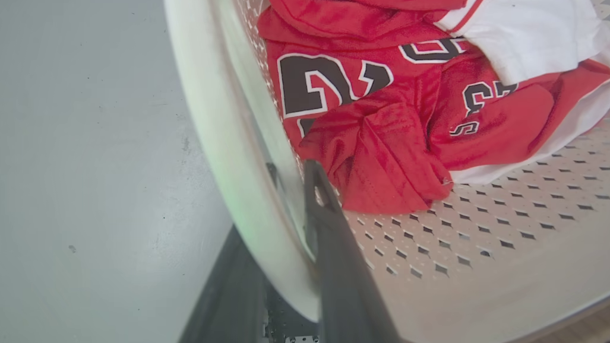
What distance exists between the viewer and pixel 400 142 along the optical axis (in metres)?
0.219

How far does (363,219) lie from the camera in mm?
218

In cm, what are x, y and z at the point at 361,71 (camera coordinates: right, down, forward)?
(4.2, -7.5, 21.5)

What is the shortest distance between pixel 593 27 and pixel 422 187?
19.4 cm

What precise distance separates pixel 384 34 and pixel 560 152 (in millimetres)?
163

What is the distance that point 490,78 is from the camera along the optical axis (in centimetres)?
20.4

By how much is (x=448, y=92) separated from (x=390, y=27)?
65 millimetres

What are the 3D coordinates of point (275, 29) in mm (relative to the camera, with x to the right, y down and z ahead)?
(-23, -109, 217)

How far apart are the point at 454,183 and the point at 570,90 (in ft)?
0.368

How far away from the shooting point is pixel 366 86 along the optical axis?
0.711 feet

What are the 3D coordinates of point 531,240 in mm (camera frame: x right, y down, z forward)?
(135, 41, 176)

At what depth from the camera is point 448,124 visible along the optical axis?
0.699 ft

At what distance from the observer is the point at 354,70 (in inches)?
8.48

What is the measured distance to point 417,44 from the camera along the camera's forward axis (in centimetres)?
21.5

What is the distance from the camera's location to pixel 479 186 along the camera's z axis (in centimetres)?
22.4

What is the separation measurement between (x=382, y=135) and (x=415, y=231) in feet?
0.238

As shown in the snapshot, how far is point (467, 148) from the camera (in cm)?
21.5

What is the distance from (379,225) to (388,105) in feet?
0.291
